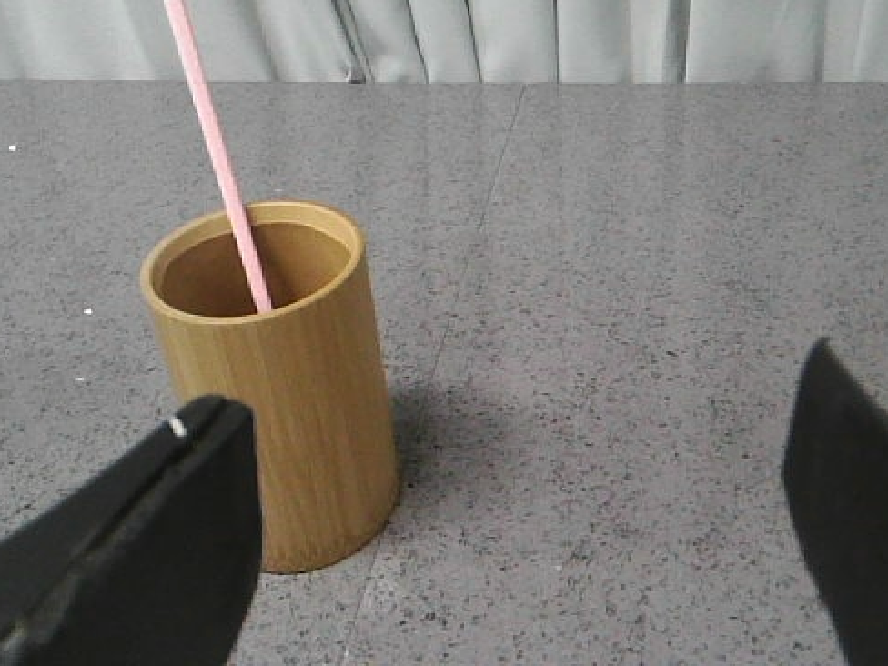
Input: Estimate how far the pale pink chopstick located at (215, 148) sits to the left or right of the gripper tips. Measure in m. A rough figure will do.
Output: left 0.12 metres
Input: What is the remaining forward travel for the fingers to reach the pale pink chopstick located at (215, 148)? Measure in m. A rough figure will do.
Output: about 0.24 metres
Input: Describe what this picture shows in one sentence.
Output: A round wooden container with a thin pink stick in it stands on a speckled grey surface in front of a pale curtain, with two dark gripper fingers at the edges.
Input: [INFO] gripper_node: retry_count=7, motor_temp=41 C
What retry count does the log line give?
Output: The log line gives a retry count of 7.
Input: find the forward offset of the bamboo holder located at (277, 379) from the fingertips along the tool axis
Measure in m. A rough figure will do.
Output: about 0.18 metres
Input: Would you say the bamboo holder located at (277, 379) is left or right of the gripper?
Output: left
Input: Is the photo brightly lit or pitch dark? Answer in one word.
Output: Bright
